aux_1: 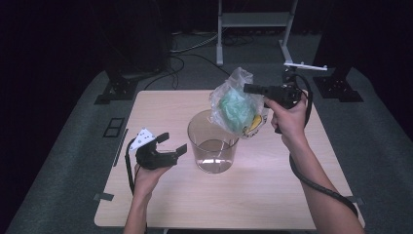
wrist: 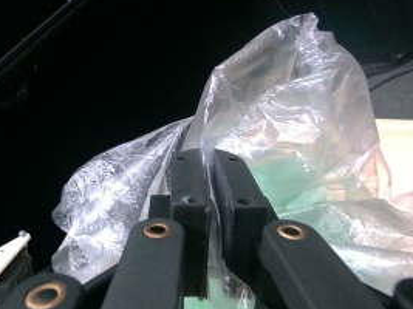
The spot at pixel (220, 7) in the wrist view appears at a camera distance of 134.1 cm.
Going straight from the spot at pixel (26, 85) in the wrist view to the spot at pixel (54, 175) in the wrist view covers 29.3 cm.
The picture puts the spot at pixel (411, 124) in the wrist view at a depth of 46.9 cm.
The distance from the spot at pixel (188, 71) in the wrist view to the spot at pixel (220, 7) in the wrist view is 29.8 cm.
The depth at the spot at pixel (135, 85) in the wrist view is 116.8 cm.
